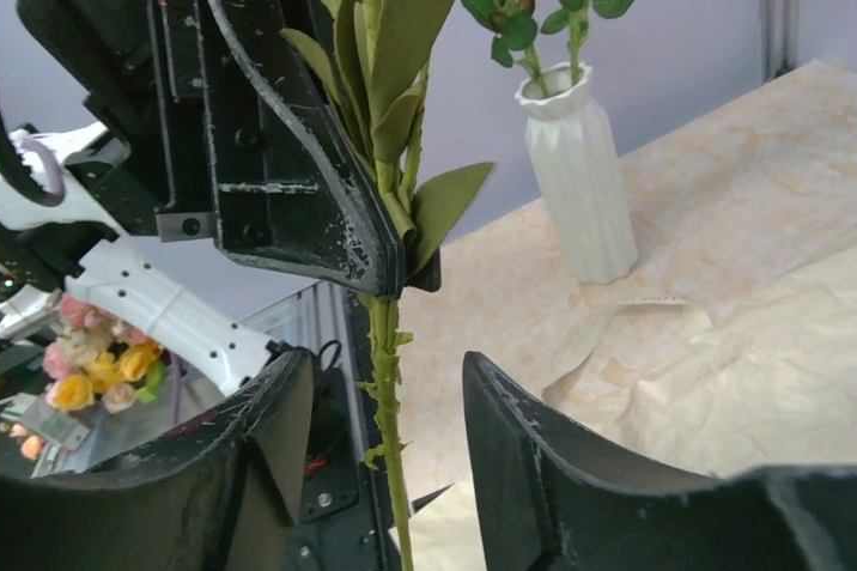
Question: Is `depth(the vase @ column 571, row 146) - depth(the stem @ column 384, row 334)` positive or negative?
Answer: positive

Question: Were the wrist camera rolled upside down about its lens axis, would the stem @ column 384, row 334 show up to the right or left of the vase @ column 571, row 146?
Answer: right

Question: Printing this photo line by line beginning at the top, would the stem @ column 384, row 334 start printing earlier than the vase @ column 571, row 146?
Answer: no

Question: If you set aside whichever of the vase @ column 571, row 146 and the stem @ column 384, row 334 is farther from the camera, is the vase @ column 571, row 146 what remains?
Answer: no

